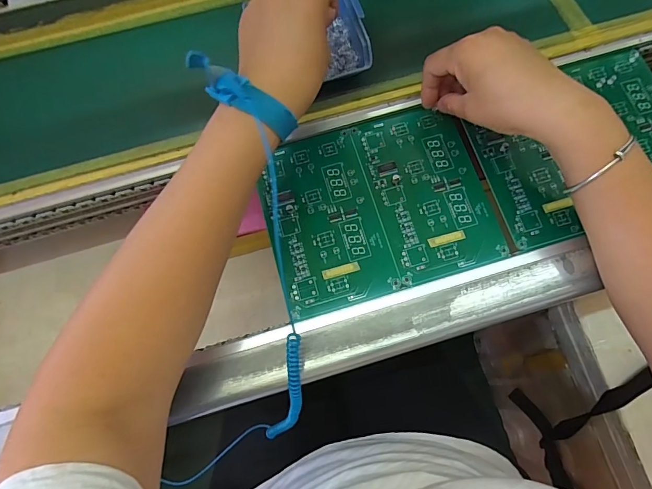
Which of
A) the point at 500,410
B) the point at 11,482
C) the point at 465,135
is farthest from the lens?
the point at 500,410

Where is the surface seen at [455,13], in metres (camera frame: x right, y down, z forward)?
(0.158, -0.280, 0.475)

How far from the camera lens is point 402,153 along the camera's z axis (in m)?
0.389

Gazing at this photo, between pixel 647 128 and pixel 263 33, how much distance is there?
0.379m

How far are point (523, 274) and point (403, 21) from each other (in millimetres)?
348

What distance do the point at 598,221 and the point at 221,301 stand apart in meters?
0.376

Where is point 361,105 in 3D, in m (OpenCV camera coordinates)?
(0.037, -0.141, 0.402)

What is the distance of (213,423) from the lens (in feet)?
1.777

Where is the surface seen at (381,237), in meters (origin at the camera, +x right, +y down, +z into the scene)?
(0.052, -0.006, 0.362)

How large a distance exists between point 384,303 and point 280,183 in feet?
0.503

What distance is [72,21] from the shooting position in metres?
0.458

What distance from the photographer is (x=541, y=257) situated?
336mm

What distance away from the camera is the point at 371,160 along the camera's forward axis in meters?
0.389

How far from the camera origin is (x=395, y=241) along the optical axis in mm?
360

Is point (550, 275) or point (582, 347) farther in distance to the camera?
point (582, 347)

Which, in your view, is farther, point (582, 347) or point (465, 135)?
point (582, 347)

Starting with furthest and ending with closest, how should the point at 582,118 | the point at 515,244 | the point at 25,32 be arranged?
the point at 25,32
the point at 515,244
the point at 582,118

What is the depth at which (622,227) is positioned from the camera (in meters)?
0.280

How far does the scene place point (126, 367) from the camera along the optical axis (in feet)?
0.830

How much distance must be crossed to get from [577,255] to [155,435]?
0.351 metres

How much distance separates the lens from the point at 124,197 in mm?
408

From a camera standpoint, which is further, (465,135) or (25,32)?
(25,32)

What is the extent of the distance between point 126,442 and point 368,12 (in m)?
0.498
